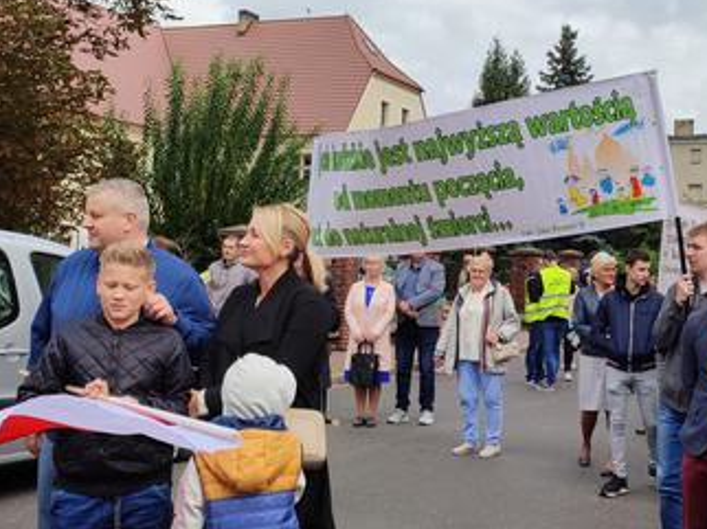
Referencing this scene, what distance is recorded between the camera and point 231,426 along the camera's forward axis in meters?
3.52

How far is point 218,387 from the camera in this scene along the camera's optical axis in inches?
157

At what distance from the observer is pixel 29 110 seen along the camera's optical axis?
47.6 feet

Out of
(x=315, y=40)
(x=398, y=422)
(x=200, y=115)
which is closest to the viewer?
(x=398, y=422)

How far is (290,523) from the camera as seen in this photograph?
343cm

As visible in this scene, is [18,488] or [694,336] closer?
[694,336]

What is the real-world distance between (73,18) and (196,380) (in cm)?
1218

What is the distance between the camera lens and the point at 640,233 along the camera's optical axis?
45.6 meters

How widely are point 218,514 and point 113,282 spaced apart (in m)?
0.91

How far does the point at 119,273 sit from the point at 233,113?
2081 cm

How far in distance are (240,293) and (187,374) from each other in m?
0.34

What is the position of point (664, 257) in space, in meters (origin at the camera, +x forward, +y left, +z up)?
(9.85, -2.86, 0.06)

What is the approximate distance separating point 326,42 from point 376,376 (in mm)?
40191

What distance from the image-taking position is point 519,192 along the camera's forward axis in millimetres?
6304

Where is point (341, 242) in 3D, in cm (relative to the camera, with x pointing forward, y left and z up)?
(772, 8, 15)

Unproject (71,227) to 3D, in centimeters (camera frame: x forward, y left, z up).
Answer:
(1592, 392, 53)

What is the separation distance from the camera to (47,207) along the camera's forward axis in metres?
15.5

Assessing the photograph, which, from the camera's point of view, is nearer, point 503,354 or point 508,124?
point 508,124

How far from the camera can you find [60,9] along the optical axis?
14.9 meters

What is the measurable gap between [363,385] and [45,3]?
6991 millimetres

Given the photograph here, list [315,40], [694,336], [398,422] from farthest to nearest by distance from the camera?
[315,40] → [398,422] → [694,336]

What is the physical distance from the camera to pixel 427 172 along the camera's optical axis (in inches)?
273

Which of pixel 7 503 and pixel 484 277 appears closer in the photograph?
pixel 7 503
